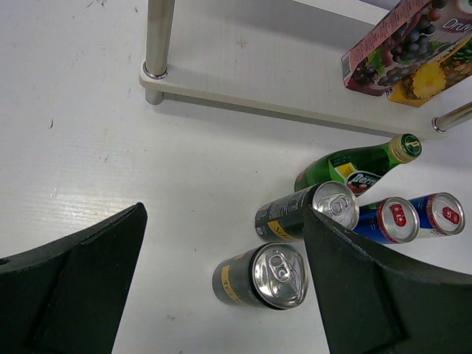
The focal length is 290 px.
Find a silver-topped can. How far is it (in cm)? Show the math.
Position in the image: (439, 210)
Opposite edges: (434, 194), (443, 235)
Size in the image = sqrt((443 - 434)**2 + (235 - 194)**2) = 42 px
Physical size ~ 4.9 cm
Depth = focal length * physical size / size in the image = 290 * 4.9 / 42 = 33.8 cm
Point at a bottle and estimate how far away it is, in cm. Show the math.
Position in the image: (358, 167)
Opposite edges: (353, 149), (364, 191)
Size in the image = sqrt((364 - 353)**2 + (191 - 149)**2) = 43 px
Physical size ~ 5.2 cm
Depth = focal length * physical size / size in the image = 290 * 5.2 / 43 = 35.1 cm
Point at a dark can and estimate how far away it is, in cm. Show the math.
Position in the image: (266, 276)
Opposite edges: (260, 247), (260, 307)
Size in the image = 307 - 247 = 60 px
Physical size ~ 5.0 cm
Depth = focal length * physical size / size in the image = 290 * 5.0 / 60 = 24.2 cm
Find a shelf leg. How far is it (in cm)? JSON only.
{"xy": [159, 10], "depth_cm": 26.0}
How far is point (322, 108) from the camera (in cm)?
41.4
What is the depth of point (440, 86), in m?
0.409
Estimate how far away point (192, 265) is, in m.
0.367
